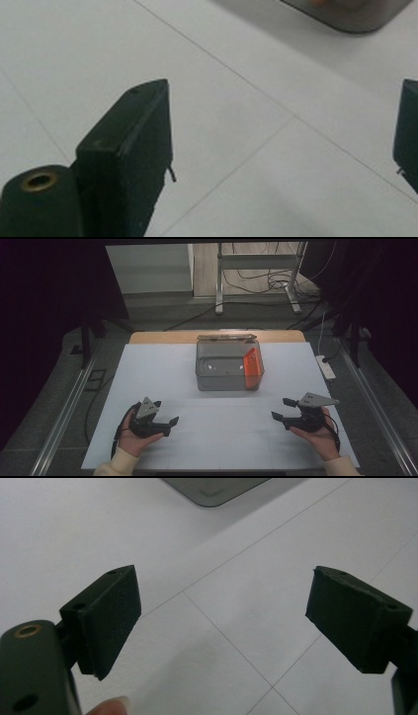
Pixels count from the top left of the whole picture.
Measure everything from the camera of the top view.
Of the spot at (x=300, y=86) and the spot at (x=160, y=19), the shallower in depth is the spot at (x=300, y=86).
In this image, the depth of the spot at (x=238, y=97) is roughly 0.19 m.
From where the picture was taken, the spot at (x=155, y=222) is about 0.16 m away.
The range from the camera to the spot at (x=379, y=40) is 0.20 m.
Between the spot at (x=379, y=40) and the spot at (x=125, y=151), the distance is 0.18 m.
